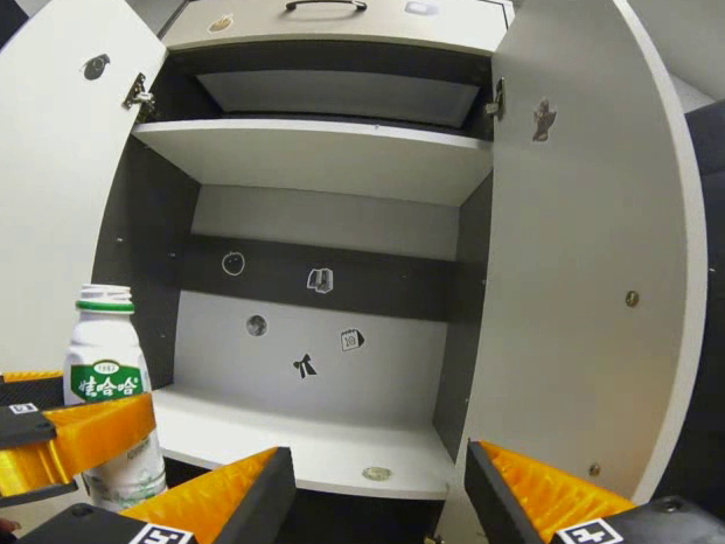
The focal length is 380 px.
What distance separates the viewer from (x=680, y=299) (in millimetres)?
110

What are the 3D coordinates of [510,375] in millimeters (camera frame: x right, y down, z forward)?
(120, 95, 275)

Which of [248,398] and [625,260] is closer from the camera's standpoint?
[625,260]

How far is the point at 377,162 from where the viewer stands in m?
0.492

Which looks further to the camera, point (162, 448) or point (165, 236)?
point (165, 236)

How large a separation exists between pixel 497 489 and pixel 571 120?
0.251 metres

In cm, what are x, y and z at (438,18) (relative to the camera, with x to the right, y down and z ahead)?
(10.2, -40.5, 40.1)

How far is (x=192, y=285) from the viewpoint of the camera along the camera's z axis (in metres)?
0.639

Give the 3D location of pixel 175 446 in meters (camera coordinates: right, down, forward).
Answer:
(-0.232, 0.241, 0.370)

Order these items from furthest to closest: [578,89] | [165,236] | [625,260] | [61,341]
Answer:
[165,236]
[61,341]
[578,89]
[625,260]

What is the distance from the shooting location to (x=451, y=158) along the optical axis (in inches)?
17.51

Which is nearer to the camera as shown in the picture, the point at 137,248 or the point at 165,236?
the point at 137,248

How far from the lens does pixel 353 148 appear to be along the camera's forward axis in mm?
454

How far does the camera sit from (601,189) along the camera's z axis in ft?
0.579

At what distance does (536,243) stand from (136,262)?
0.526 meters

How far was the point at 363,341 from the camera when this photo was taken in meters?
0.623

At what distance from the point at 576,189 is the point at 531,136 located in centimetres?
10.5

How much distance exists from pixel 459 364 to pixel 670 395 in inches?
15.85

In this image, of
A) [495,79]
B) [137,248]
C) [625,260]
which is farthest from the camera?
[137,248]

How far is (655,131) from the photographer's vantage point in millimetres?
124

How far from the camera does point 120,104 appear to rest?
0.359 m

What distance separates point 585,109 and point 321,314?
0.529 meters

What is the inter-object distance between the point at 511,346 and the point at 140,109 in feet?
1.827
